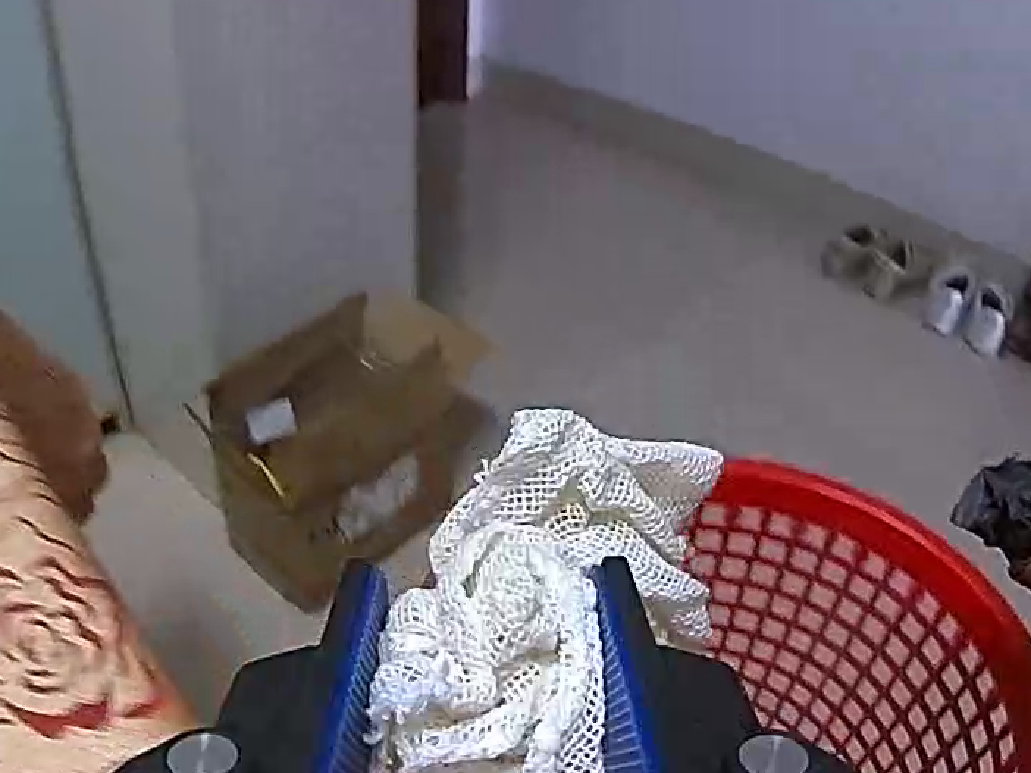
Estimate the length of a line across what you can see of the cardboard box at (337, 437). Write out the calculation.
Physical span ≈ 37.5 cm
Edges: (226, 522), (474, 334)
Apparent span = √((474 − 226)² + (522 − 334)²) = 311 px
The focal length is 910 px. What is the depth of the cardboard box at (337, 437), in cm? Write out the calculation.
Distance = focal length × physical span / apparent span = 910 × 37.5 / 311 = 109.7 cm
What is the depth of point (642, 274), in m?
1.681
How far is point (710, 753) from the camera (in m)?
0.078
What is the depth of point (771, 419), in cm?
136.5
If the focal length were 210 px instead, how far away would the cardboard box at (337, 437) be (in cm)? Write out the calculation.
Distance = focal length × physical span / apparent span = 210 × 37.5 / 311 = 25.3 cm
